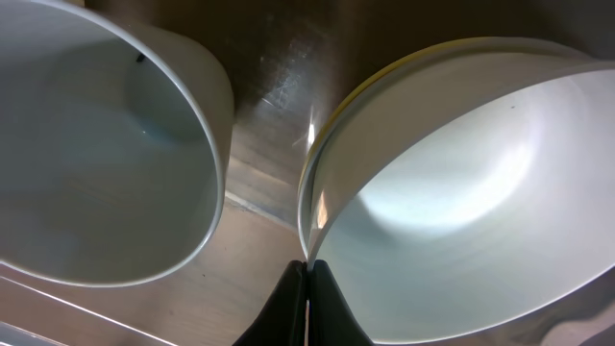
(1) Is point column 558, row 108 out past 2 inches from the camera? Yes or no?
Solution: yes
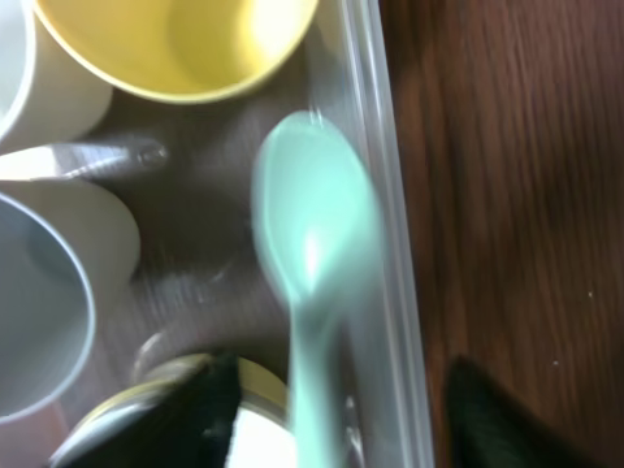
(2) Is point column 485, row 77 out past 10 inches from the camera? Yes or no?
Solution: no
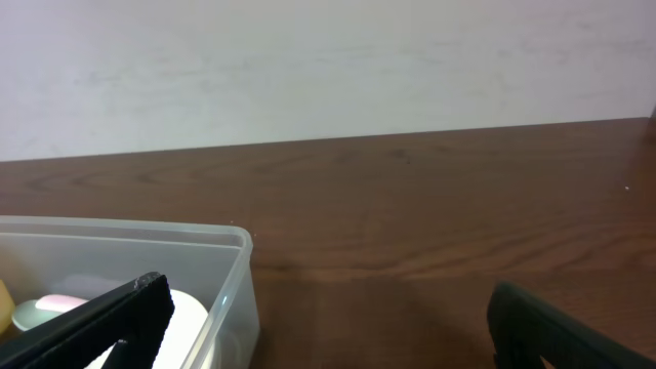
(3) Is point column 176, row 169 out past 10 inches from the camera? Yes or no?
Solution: yes
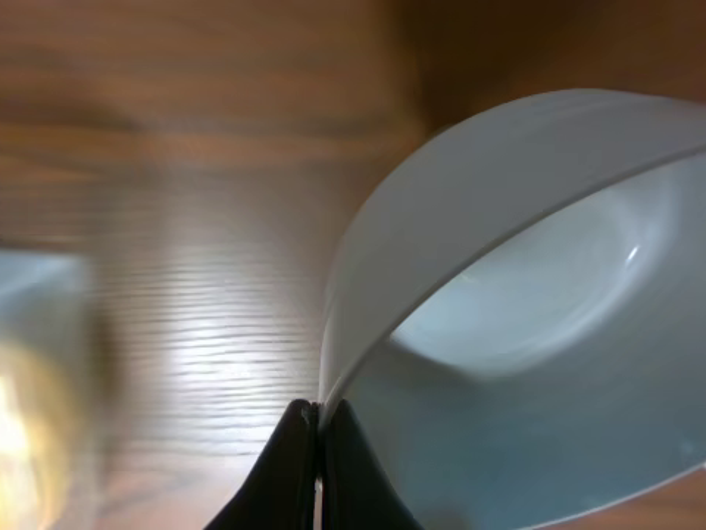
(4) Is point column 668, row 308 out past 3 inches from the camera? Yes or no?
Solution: yes
